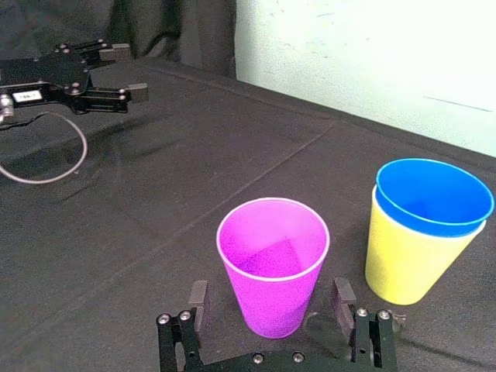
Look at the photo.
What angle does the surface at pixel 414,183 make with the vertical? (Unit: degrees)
8

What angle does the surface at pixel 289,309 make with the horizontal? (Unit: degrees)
83

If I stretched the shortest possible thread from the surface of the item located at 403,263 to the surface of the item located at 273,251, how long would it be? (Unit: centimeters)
4

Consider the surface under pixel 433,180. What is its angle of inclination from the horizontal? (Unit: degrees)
83

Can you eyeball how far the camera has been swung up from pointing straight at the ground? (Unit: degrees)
52

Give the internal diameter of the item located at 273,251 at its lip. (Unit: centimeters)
6

